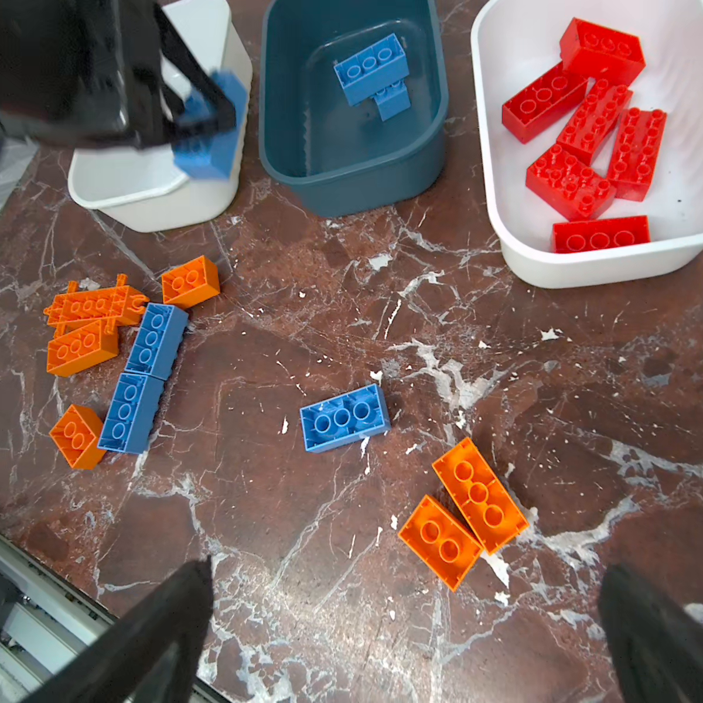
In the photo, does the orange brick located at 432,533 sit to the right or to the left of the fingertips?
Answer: Right
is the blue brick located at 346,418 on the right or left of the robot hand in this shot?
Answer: Left
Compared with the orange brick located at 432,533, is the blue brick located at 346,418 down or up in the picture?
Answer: Up
